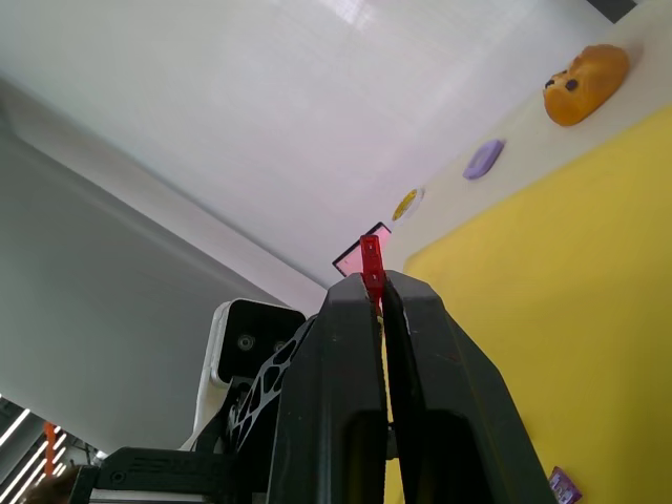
Relative to the surface at (398, 310), the surface at (635, 53) is further back by 15 in.
The small purple fuse at (564, 485) lies at roughly 8 in from the camera.
Straight-line distance, the surface at (484, 167) to the small purple fuse at (564, 485): 20 in.
